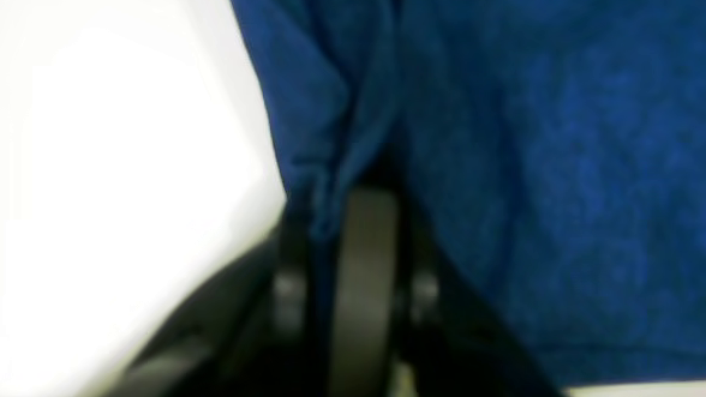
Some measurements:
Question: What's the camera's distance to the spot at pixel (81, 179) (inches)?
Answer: roughly 4.7in

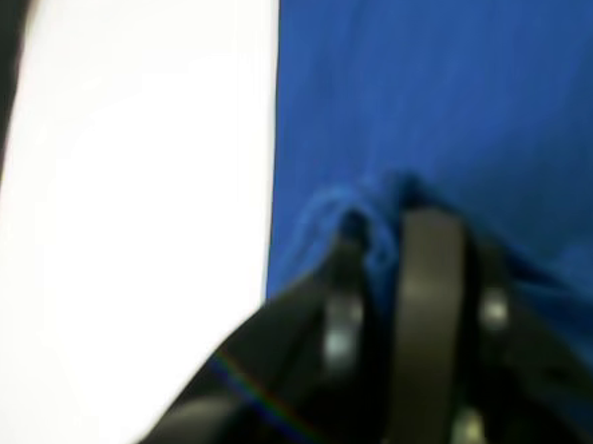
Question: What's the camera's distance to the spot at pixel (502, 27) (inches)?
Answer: roughly 9.9in

